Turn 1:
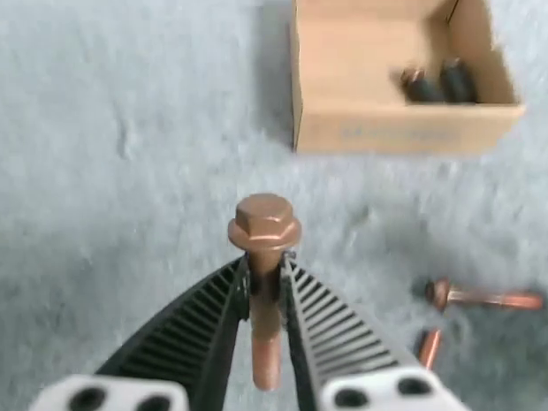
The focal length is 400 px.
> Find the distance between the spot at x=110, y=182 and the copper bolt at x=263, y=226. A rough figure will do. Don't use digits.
Twenty-one centimetres
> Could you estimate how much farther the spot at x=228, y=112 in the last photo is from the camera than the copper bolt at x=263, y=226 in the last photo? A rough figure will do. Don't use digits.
Twenty centimetres
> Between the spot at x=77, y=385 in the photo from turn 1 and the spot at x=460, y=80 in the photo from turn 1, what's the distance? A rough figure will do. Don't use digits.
Thirty-three centimetres
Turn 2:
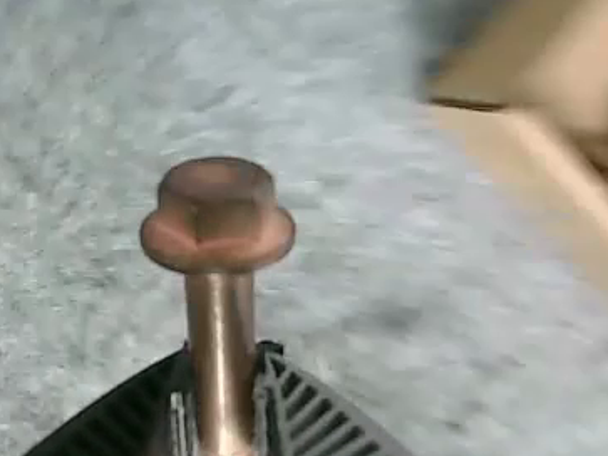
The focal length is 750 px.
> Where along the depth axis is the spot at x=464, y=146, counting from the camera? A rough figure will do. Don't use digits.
Twenty-four centimetres
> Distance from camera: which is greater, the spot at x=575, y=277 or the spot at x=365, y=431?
The spot at x=575, y=277
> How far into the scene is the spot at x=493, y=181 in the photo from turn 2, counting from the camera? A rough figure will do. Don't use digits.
Twenty-five centimetres
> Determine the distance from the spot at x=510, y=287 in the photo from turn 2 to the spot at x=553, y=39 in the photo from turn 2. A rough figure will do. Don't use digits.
Nine centimetres
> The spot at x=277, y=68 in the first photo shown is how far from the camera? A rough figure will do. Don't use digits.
Thirty-four centimetres
